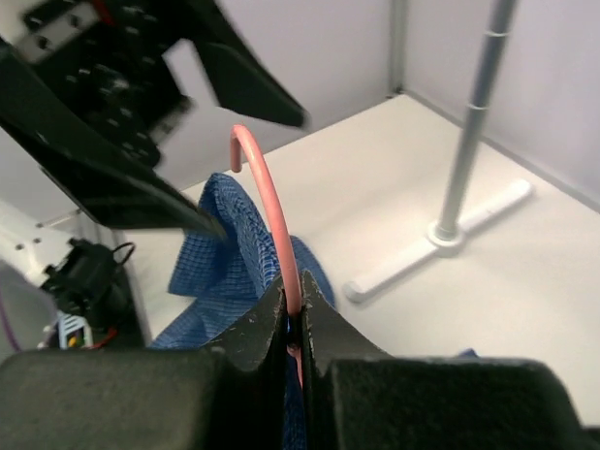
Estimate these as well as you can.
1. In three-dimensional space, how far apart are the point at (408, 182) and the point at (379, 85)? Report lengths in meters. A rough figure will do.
The distance is about 0.37 meters.
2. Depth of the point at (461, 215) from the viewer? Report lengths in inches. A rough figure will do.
Its depth is about 25 inches.
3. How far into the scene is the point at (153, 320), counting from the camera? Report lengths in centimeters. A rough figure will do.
59 centimeters, roughly.
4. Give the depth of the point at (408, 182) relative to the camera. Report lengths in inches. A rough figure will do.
Close to 28 inches.
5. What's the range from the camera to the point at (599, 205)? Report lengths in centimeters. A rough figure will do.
About 62 centimeters from the camera.
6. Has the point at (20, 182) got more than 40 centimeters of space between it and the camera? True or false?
True
